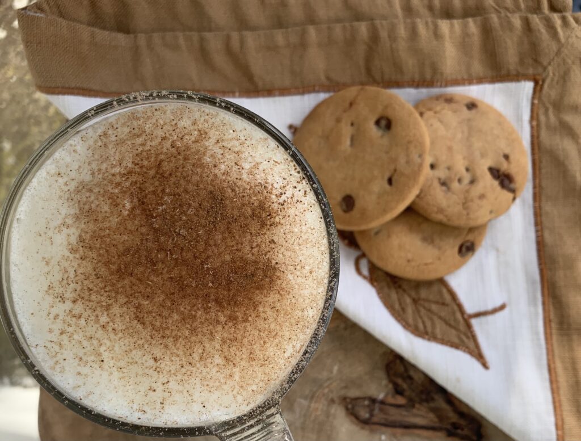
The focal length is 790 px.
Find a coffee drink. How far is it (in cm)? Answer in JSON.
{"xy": [168, 265], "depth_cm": 21.2}
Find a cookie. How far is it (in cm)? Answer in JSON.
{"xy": [365, 154], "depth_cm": 26.4}
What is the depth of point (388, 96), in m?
0.27
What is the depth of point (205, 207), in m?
0.21
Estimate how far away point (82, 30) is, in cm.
26.2
